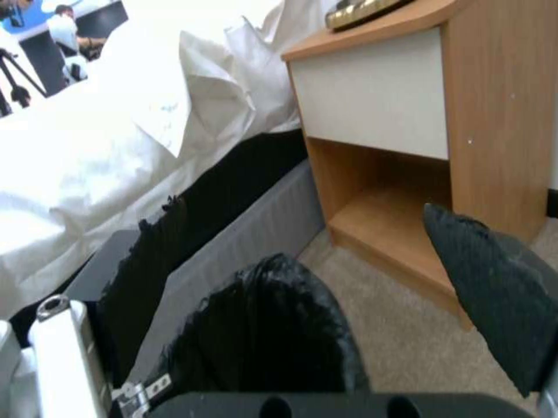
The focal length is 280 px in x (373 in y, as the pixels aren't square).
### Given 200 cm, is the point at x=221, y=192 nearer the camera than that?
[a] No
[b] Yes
[b]

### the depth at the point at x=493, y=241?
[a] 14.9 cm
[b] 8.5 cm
[b]

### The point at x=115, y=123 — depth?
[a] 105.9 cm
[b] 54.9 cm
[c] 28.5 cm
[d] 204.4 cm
[b]

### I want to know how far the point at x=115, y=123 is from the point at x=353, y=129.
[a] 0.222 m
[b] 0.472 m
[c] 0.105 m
[b]

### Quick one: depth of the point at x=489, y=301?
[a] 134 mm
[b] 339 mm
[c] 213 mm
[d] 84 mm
[d]

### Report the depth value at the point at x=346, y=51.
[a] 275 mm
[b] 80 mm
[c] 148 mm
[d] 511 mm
[d]

